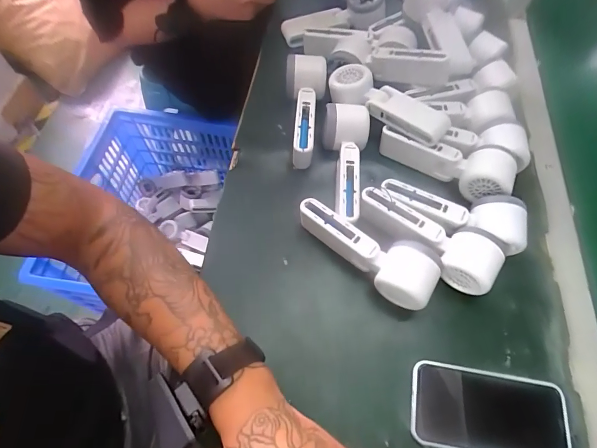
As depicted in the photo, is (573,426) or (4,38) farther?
(4,38)

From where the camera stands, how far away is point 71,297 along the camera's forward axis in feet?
2.650

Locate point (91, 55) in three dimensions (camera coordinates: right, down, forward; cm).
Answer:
(-67.0, -54.8, 122.1)

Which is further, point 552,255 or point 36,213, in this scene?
point 552,255

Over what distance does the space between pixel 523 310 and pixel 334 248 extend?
21.9cm

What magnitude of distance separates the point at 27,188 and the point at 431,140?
39.8 cm

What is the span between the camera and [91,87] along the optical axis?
129.8 cm

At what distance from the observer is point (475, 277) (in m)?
0.375

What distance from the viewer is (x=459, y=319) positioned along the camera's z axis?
0.390m

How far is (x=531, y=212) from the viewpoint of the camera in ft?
1.447

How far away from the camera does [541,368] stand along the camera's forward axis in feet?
1.205

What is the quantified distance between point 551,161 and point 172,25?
0.589 metres

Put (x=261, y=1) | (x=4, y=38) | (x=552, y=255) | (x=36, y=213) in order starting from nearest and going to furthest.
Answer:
(x=36, y=213) < (x=552, y=255) < (x=261, y=1) < (x=4, y=38)

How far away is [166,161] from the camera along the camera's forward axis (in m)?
1.036

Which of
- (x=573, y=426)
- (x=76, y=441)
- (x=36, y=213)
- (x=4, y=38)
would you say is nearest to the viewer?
(x=36, y=213)

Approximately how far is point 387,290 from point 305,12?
0.427 metres

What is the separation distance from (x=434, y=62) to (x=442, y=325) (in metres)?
0.325

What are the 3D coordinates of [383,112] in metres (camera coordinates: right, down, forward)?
(0.106, -0.139, 0.452)

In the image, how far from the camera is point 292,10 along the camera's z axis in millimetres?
544

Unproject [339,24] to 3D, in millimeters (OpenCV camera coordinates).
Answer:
(62, -295, 540)

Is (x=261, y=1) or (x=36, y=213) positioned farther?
(x=261, y=1)

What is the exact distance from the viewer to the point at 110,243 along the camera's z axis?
0.339 meters

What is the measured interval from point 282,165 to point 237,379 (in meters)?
0.271
